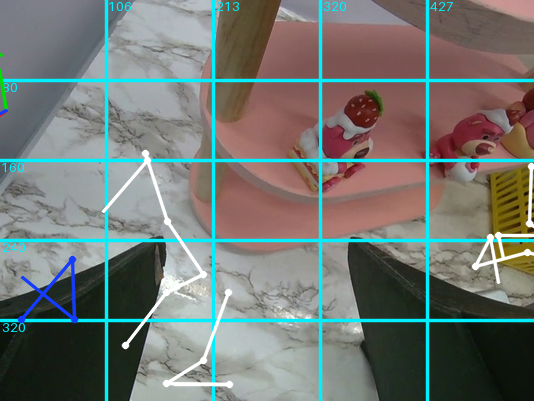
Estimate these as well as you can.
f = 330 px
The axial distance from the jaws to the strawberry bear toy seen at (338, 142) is eight centimetres.
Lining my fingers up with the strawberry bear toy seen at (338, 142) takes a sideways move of five centimetres right.
